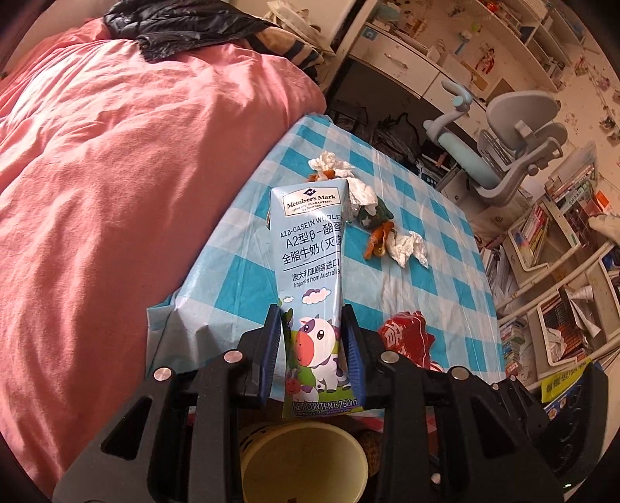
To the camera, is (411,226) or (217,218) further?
(411,226)

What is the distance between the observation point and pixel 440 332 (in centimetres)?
26.4

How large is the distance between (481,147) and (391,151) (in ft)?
2.649

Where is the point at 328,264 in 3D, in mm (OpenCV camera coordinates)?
(9, 6, 112)

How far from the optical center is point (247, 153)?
29.5cm

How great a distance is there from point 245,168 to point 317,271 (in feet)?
0.734

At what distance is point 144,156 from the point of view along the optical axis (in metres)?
0.174

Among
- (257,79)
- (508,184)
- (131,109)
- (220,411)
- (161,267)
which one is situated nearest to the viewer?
(220,411)

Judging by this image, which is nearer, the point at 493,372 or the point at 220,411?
the point at 220,411

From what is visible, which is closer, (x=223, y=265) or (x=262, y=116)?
(x=223, y=265)

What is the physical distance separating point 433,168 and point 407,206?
4.099 feet

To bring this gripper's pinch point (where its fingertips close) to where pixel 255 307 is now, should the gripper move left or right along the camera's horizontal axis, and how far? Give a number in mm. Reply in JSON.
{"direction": "left", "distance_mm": 43}

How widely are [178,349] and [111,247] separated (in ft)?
0.319

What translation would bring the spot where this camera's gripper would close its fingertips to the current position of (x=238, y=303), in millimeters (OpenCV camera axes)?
(-56, 7, 53)

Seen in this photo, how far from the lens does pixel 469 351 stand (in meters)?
0.266

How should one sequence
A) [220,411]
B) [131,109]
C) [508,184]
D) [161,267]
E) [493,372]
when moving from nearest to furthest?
[220,411] → [161,267] → [131,109] → [493,372] → [508,184]

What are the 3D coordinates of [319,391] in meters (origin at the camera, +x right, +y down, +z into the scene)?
(0.005, 0.062, 0.093)

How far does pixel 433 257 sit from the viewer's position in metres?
0.358

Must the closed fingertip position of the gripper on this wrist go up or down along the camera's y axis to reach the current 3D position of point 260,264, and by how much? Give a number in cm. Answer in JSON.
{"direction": "up", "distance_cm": 2.3}

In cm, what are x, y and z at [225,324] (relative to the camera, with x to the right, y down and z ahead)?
(-6.3, 5.5, 16.8)

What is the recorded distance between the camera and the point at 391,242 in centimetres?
31.3

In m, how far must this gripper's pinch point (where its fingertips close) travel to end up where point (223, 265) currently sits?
0.102

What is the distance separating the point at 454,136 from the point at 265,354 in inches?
37.15

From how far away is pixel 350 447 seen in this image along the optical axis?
0.301 m

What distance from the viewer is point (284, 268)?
11.8cm

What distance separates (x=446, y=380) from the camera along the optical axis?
6.4 centimetres

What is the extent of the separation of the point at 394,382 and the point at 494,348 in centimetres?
38.7
